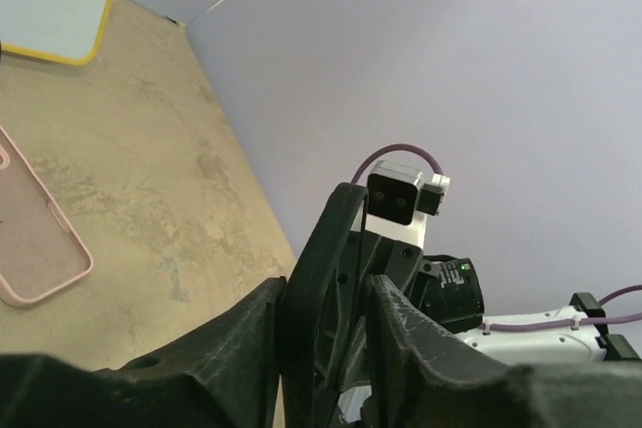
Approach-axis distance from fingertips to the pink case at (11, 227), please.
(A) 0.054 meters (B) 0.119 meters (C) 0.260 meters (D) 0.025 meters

B

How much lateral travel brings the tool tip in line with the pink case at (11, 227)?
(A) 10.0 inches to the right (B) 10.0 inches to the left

B

